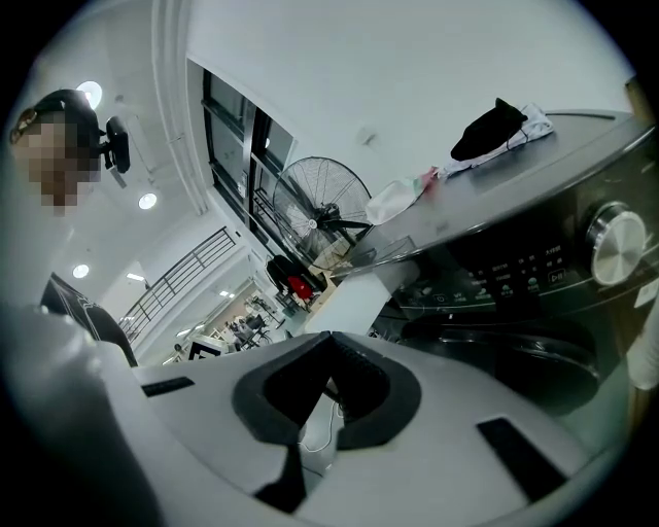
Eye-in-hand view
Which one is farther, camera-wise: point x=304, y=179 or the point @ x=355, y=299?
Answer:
Point x=304, y=179, I'd say.
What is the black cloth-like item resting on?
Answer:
The black cloth-like item is resting on a pale patterned cloth on top of the grey appliance.
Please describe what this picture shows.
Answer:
The picture shows a tilted wide-angle view past a gripper towards a dark grey front-loading appliance with cloth items on top, with a large fan, a person whose face is blurred, and a bright indoor space with railings in the background.
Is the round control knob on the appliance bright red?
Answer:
No, the round control knob is silver.
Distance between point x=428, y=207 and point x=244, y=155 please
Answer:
roughly 275 cm
